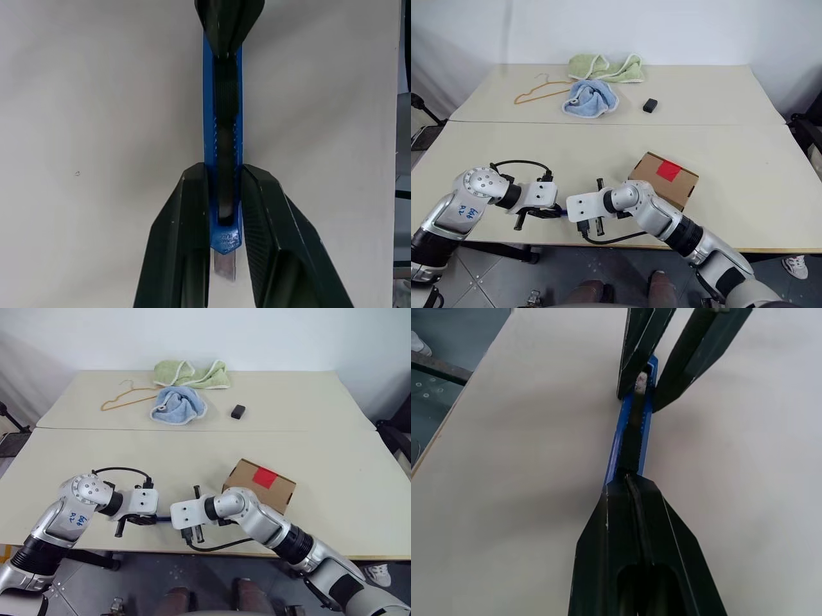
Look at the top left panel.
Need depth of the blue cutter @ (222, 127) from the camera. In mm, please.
90 mm.
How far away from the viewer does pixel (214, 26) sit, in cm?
8.0 cm.
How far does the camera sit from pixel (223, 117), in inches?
3.5 in.
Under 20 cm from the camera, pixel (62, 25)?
Yes.
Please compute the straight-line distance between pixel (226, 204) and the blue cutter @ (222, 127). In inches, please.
1.2 in.
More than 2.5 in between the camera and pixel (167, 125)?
Yes.
